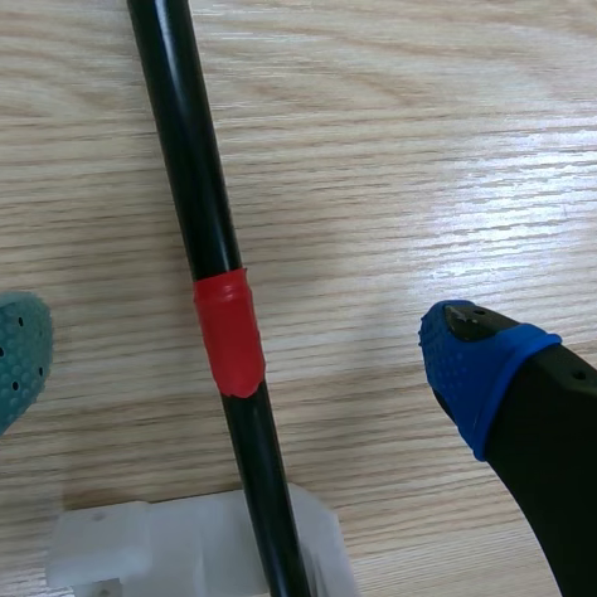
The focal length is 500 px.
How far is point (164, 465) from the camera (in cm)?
16.2
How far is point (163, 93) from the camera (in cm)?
9.6
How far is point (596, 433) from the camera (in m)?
0.069
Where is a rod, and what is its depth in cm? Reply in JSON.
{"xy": [192, 165], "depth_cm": 10.0}
